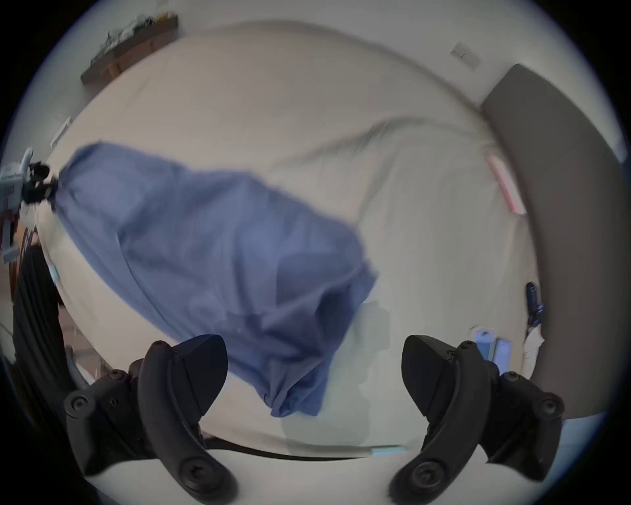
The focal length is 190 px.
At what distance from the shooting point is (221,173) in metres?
0.19

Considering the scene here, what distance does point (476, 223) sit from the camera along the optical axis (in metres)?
0.26

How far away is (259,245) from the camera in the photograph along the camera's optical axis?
0.18 meters

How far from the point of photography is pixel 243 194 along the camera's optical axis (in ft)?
0.61

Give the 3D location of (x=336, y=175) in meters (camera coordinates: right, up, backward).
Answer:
(0.026, 0.095, -0.216)

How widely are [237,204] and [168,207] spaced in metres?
0.09

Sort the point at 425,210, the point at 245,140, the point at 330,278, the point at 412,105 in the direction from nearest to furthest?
the point at 330,278 → the point at 245,140 → the point at 425,210 → the point at 412,105

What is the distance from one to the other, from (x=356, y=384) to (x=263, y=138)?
312 mm

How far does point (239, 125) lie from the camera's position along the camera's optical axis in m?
0.21

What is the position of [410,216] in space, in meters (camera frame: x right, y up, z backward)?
(0.125, 0.047, -0.223)

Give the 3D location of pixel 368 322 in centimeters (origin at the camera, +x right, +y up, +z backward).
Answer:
(5.4, -7.0, -17.7)

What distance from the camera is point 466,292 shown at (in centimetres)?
21.1

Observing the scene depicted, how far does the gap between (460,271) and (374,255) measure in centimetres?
15.0

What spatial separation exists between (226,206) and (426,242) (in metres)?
0.24

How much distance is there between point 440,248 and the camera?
22.0cm

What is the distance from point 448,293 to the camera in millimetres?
204

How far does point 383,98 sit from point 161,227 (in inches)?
18.79

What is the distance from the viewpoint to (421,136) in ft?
0.95

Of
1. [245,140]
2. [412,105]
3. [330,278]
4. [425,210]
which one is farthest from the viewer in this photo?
[412,105]

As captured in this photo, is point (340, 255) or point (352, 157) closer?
point (340, 255)

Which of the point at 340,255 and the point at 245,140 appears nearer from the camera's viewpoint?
the point at 340,255

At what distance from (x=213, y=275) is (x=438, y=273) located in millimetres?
262

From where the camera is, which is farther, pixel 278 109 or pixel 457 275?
pixel 278 109
